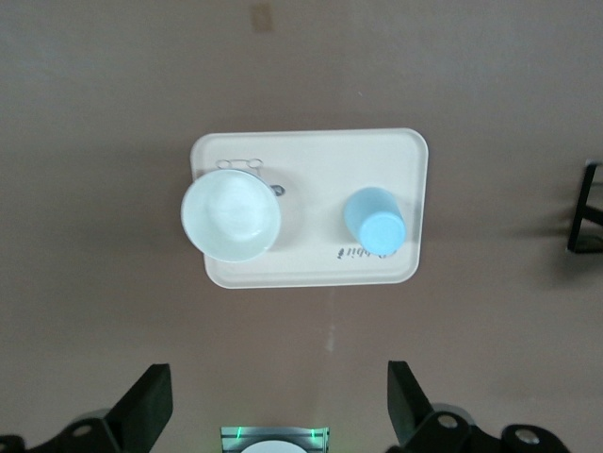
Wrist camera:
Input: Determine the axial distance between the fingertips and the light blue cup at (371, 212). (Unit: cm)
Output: 26.7 centimeters
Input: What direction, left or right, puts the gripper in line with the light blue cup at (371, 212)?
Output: right
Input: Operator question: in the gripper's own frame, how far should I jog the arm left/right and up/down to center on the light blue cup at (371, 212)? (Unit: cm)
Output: right by 8.8 centimeters, then up by 6.0 centimeters
